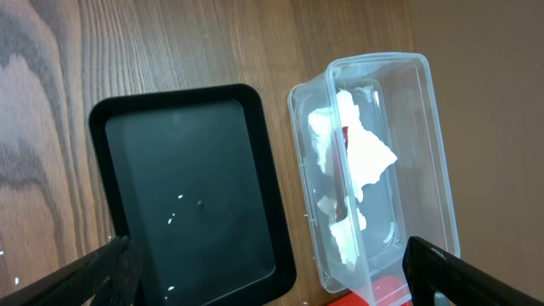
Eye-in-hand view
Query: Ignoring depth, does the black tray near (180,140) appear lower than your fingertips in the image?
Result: No.
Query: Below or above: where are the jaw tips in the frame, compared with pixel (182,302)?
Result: The jaw tips appear above pixel (182,302) in the frame.
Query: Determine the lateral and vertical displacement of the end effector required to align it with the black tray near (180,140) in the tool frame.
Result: It's 11.3 cm left and 6.3 cm down in the gripper's frame.
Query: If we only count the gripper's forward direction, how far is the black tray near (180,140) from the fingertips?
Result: 24.0 cm more.
